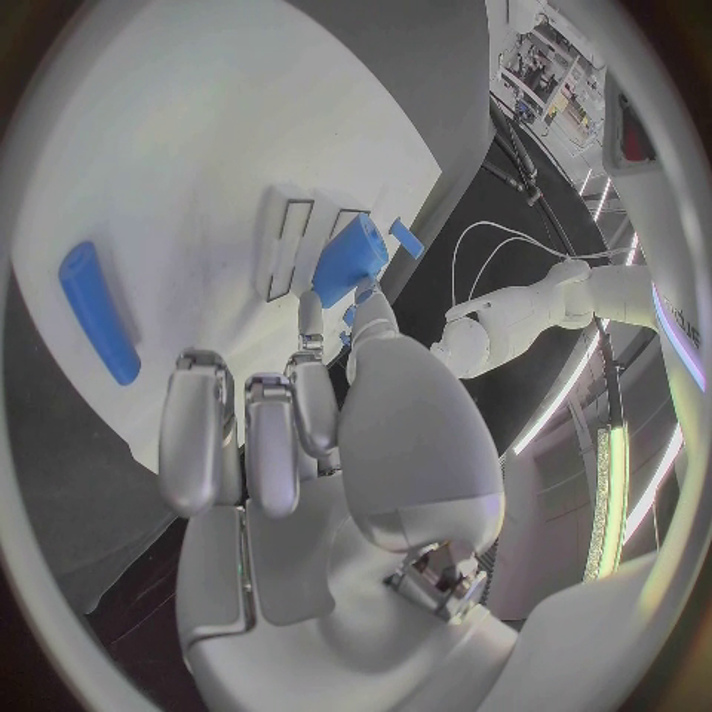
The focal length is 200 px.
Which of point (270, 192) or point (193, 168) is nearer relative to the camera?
point (193, 168)

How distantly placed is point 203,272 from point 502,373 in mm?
1069

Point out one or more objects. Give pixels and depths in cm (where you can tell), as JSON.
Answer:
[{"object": "board", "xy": [178, 149]}, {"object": "blue block", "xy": [350, 260], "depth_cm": 12.1}, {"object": "blue bar", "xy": [100, 331]}]

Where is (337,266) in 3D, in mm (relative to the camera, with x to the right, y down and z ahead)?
(-7, -47, 125)

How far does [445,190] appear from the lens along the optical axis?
0.325 m

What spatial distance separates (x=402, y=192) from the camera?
0.191 meters

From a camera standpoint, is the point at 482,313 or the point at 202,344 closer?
the point at 202,344

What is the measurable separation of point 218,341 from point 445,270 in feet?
2.471

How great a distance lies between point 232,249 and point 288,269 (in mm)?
38

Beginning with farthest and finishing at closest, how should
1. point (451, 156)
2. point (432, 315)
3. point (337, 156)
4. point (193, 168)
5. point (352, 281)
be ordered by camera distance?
point (432, 315), point (451, 156), point (352, 281), point (337, 156), point (193, 168)

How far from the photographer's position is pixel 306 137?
7.3cm

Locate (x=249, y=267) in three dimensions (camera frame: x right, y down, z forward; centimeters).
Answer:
(-5.7, -4.1, 10.4)

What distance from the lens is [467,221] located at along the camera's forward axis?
55.7cm

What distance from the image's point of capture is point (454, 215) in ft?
1.858

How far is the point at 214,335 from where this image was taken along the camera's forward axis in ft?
0.366

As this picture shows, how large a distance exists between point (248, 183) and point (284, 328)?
12.6cm

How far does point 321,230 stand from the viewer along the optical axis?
0.112 m

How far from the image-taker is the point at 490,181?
464 millimetres
